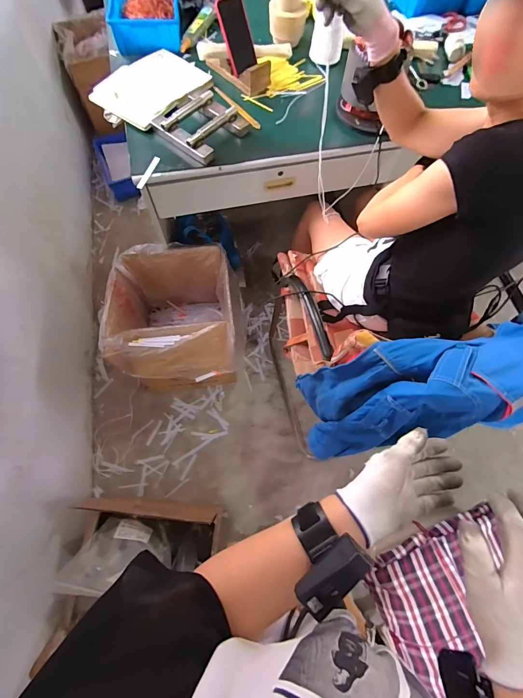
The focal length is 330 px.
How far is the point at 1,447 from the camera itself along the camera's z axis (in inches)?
33.10

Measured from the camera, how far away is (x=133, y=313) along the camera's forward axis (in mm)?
1249

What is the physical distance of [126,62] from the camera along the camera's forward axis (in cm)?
107.0

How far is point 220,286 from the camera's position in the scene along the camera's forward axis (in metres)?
1.277

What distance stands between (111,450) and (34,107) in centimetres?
147.9

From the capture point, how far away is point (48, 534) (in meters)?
0.992

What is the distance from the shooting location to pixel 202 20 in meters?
1.105

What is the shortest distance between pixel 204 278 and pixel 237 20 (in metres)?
0.763

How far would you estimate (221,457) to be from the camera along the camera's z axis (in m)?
1.407

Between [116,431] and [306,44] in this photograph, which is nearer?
[306,44]

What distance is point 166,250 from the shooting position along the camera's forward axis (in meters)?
1.186

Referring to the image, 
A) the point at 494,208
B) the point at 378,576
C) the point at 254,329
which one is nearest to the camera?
the point at 494,208

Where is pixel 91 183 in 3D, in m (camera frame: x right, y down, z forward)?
(-1.018, -0.992, 1.969)

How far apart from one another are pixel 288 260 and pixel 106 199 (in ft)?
4.895

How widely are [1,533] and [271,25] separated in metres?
1.704

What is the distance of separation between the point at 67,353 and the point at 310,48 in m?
1.387

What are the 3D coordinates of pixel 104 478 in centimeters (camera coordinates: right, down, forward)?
(-64.8, 53.5, 136.2)

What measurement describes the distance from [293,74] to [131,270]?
0.838 meters

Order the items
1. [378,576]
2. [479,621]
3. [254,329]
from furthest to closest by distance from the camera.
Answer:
[254,329] > [378,576] > [479,621]

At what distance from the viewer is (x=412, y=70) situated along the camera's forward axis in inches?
40.98

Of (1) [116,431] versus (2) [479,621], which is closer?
(2) [479,621]

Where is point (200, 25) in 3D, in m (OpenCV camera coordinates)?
(-0.205, -1.083, 1.102)

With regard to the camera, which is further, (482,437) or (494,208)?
(482,437)
